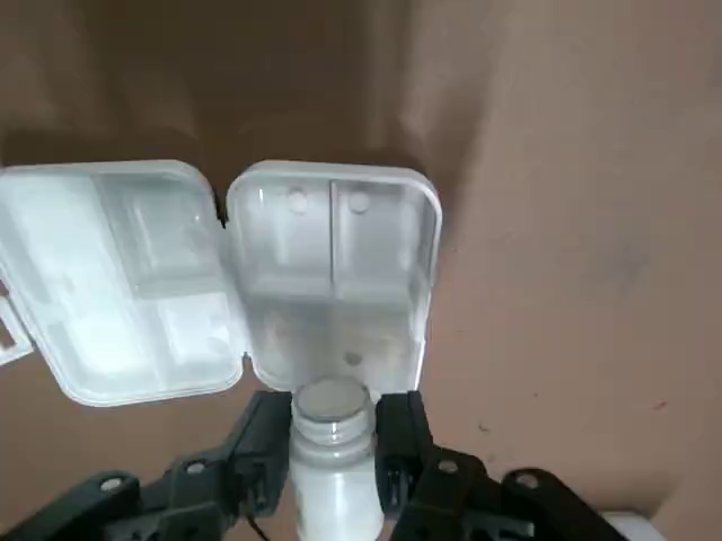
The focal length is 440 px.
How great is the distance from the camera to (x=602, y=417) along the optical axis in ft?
0.84

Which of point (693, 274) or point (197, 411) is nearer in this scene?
point (693, 274)

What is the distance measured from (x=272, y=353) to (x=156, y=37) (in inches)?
4.92

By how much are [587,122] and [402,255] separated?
0.267 ft

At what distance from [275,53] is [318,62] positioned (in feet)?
0.04

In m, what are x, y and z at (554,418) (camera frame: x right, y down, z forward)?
(0.112, 0.085, 0.256)

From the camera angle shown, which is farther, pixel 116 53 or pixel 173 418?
pixel 173 418

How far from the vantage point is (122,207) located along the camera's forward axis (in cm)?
14.7

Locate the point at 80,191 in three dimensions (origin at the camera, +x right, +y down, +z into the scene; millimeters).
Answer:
(-92, -27, 141)

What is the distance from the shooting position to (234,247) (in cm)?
16.2

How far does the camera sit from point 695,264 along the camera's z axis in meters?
0.19

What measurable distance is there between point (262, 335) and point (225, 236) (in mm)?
49

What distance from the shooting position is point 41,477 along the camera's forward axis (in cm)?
26.9

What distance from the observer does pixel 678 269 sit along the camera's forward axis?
19.5 centimetres

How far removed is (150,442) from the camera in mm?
253

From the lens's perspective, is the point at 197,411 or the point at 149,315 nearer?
the point at 149,315

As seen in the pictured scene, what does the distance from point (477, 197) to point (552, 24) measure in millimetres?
62

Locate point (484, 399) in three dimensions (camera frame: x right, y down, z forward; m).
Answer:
(0.067, 0.069, 0.243)

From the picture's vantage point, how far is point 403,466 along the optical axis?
110 mm

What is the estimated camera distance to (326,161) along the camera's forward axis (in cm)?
16.0

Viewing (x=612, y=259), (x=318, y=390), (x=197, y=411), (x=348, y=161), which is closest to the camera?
(x=318, y=390)

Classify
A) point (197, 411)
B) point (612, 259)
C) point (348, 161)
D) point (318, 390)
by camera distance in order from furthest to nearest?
1. point (197, 411)
2. point (612, 259)
3. point (348, 161)
4. point (318, 390)

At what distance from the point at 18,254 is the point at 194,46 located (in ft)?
0.30
